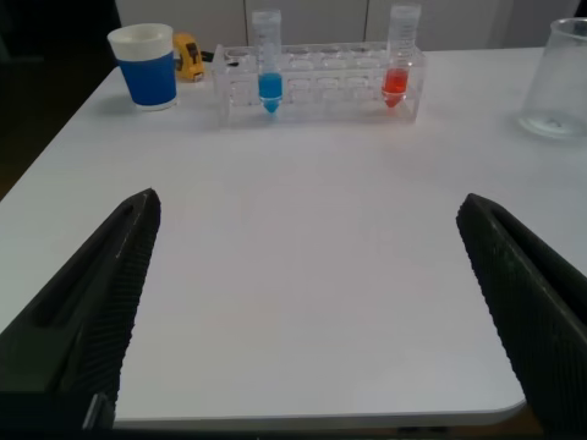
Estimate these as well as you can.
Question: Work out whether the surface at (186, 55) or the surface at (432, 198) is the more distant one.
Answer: the surface at (186, 55)

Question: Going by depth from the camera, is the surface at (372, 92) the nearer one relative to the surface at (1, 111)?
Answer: yep

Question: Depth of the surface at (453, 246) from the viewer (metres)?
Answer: 0.315 m

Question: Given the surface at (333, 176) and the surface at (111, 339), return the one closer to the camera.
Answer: the surface at (111, 339)

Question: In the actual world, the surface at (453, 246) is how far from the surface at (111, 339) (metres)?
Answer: 0.286 m

